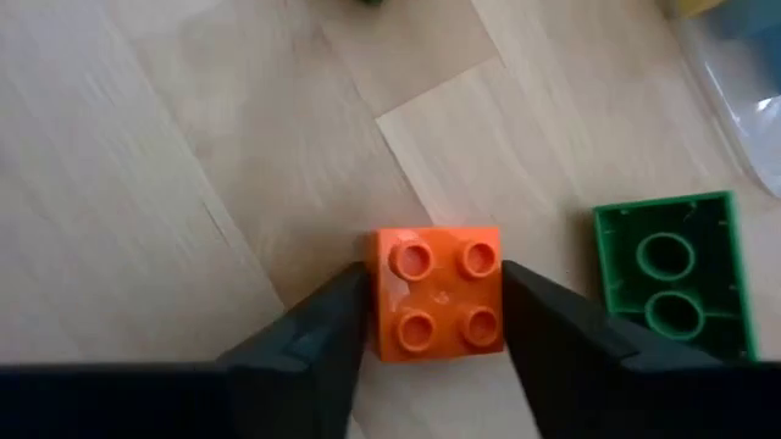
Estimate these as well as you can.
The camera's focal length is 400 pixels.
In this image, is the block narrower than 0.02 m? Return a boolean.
False
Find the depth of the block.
About 0.095 m from the camera.
